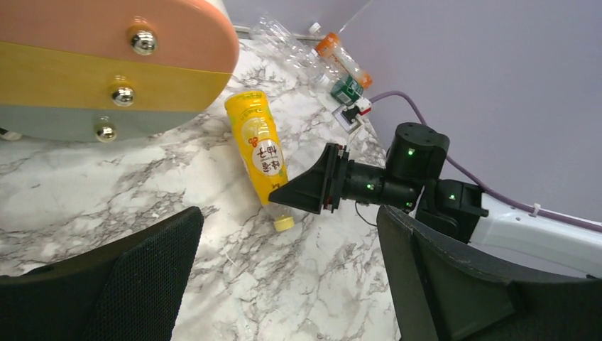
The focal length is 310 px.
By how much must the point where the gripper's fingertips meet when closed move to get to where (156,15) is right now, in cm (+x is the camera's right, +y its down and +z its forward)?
(-10.8, -14.2, 9.0)

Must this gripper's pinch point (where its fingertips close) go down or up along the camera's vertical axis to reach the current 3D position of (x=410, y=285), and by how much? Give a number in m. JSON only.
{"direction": "down", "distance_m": 0.021}

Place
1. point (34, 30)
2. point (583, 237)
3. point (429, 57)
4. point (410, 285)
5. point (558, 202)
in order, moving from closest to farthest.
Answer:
point (410, 285) → point (34, 30) → point (583, 237) → point (558, 202) → point (429, 57)

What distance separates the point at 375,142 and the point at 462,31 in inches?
13.15

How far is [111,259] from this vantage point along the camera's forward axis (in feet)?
0.271

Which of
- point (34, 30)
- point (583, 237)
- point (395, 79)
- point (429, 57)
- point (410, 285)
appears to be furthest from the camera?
point (395, 79)

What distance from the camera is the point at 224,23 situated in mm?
277

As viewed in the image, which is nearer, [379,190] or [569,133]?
[379,190]

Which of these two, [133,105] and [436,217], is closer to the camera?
[133,105]

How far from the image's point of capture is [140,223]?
1.276 feet

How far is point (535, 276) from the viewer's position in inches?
2.55

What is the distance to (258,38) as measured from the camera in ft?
2.268

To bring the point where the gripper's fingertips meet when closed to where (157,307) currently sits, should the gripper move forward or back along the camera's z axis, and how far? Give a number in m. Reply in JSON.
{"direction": "back", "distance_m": 0.046}

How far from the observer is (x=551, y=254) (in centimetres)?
37.5

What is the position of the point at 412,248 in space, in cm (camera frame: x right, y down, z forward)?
(3.7, 2.5, 10.5)

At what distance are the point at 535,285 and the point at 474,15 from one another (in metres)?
0.837

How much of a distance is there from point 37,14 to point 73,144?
0.211 meters

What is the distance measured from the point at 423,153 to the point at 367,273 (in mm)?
335

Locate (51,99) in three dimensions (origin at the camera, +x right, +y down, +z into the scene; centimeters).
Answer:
(-22.8, -6.8, 27.5)

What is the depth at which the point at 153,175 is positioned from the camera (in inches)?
16.66

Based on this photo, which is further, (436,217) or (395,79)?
(395,79)

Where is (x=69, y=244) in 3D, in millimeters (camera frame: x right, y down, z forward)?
(-257, 77, 335)

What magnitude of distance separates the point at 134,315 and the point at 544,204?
86.2 cm

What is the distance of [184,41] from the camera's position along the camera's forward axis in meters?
0.273

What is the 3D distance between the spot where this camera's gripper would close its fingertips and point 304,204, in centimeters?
29.4

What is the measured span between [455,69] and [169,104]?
27.10 inches

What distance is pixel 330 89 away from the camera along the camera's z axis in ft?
2.630
